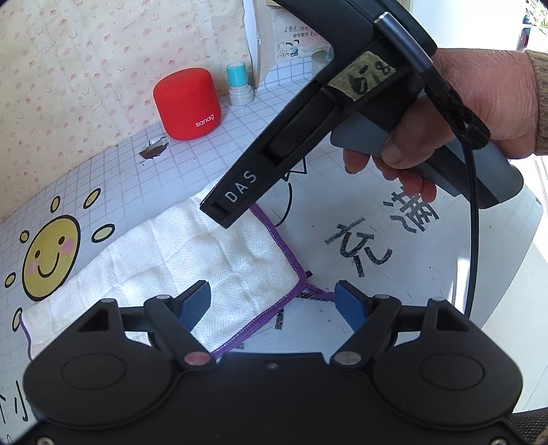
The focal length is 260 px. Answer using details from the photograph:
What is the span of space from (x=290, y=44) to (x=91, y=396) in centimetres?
43.6

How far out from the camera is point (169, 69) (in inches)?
11.31

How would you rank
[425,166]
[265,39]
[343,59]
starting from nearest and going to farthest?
[343,59]
[425,166]
[265,39]

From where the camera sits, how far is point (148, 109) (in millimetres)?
322

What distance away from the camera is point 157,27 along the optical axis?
0.756 feet

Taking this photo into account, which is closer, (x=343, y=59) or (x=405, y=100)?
(x=343, y=59)

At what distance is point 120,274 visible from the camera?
0.619 ft

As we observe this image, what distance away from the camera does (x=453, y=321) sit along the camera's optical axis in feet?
0.23

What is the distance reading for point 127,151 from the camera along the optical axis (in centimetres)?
31.2

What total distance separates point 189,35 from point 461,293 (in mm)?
432

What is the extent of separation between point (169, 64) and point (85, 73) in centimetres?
12.1

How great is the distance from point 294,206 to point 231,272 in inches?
3.27

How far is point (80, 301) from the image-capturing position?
178 millimetres

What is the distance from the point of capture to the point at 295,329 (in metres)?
0.17

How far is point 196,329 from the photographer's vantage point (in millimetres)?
173

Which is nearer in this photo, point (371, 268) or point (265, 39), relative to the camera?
point (371, 268)

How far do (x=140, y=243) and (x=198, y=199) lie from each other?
6.9 centimetres

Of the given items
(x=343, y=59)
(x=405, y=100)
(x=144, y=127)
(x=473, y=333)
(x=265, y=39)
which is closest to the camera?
(x=473, y=333)

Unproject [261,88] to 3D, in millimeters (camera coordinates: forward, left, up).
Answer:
(368, 17, 217)

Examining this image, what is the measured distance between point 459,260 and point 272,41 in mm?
372

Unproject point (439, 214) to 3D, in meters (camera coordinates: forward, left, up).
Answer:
(0.215, -0.168, 0.010)

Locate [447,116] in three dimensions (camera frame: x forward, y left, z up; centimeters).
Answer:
(6.9, -6.3, 3.9)

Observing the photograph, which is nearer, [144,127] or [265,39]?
[265,39]
